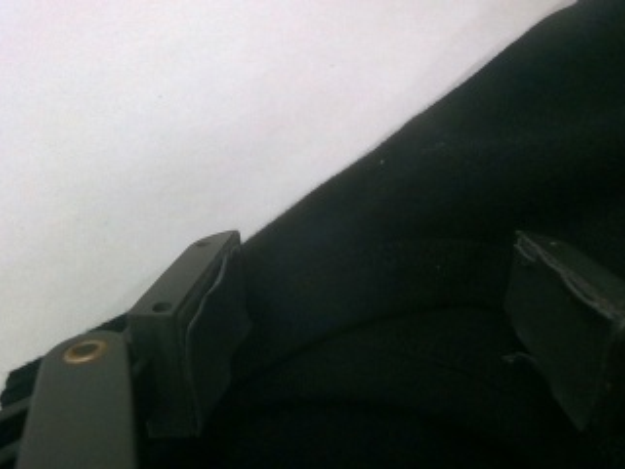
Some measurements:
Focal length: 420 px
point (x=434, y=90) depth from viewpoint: 0.143 m
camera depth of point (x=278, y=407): 0.089 m
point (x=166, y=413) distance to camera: 0.068 m
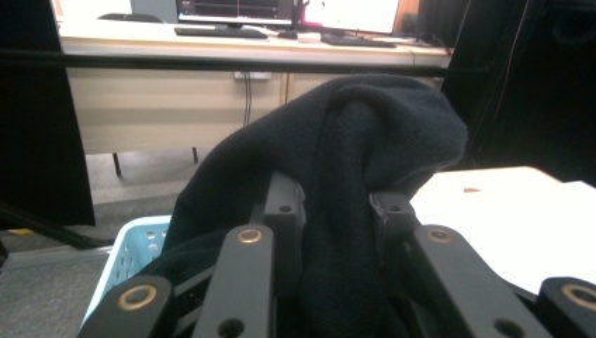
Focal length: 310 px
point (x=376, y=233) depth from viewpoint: 0.085 m
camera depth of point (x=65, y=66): 0.854 m
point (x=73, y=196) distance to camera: 1.074 m
